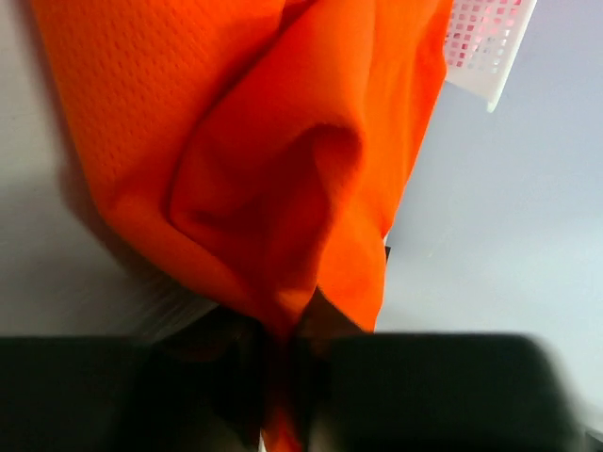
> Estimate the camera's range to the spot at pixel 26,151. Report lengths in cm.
5.7
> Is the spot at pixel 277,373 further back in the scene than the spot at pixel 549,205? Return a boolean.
false
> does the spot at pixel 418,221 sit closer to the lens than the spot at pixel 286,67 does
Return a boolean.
false
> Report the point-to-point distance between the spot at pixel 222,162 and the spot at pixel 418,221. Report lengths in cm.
79.4
